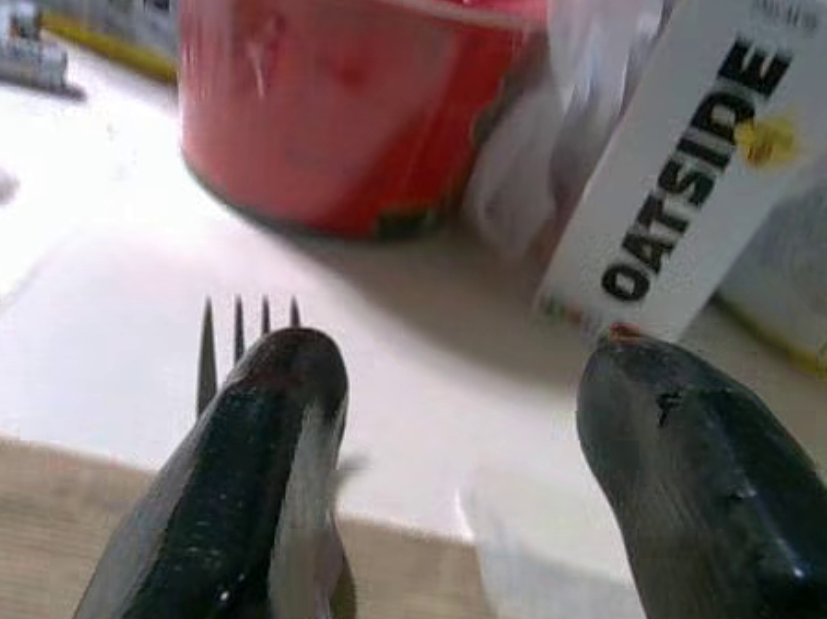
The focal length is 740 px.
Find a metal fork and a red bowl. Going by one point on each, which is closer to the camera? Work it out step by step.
Metal fork: pixel (207, 371), depth ≈ 18.0 cm
Red bowl: pixel (339, 85), depth ≈ 21.3 cm
Comparison: 18.0 < 21.3
Closer to the camera: metal fork
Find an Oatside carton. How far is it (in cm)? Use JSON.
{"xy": [700, 177], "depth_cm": 19.7}
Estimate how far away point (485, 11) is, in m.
0.204
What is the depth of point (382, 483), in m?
0.166
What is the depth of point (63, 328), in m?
0.177
